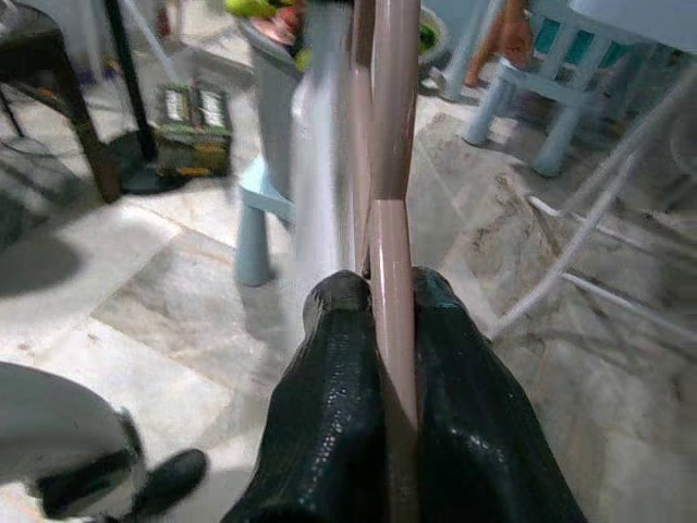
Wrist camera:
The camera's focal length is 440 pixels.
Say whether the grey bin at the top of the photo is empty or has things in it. It has things in it, piled up to the rim.
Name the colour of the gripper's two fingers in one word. Black
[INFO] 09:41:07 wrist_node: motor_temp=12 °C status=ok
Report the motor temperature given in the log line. 12 °C
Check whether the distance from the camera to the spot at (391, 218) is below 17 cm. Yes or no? yes
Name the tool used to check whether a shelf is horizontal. A spirit level
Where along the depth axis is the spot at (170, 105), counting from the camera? 114.6 cm
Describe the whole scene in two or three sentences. A gripper is pointed down at a room with a pale, marbled tile floor, and a long pinkish bar runs up the middle of the view. Beyond it are a container of colourful items, some light blue plastic furniture and a dark stool. Thin white metal legs stand on the right, and parts of the image are blurred.
